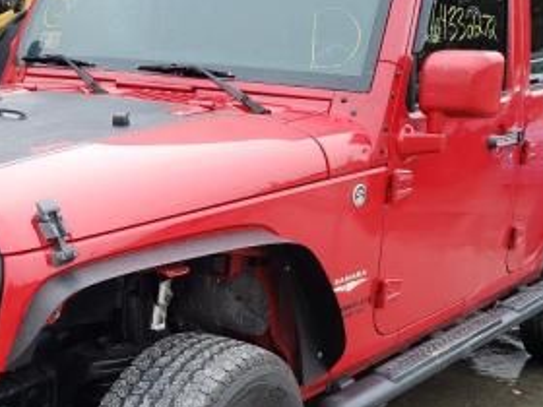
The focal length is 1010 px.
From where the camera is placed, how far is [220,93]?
3.37 m

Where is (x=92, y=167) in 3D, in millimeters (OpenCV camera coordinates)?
(-440, -90, 2464)

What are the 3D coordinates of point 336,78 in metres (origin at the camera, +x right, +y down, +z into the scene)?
(0.20, -0.40, 3.33)

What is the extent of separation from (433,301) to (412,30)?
0.99 m

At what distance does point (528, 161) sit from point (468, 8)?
2.64 ft

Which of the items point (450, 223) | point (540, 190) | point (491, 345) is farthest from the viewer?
point (491, 345)

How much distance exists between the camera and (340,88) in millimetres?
3318

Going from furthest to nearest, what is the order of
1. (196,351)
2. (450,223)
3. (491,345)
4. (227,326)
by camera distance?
(491,345) → (450,223) → (227,326) → (196,351)

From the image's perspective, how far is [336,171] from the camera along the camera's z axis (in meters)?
3.05

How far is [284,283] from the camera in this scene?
307 centimetres

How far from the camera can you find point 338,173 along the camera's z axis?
10.0 feet

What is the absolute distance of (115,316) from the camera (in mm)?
2705

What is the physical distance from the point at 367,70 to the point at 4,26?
157 inches

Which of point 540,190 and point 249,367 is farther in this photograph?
point 540,190

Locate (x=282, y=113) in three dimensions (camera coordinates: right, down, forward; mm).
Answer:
(30, -283, 3251)

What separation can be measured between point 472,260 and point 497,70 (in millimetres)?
1007

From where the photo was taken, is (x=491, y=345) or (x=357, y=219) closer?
(x=357, y=219)

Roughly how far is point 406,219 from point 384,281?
0.23 metres

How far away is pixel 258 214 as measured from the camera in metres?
2.72

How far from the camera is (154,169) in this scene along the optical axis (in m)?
2.55

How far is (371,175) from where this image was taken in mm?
3214

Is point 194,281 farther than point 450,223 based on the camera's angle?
No

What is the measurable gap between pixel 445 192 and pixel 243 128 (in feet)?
3.13
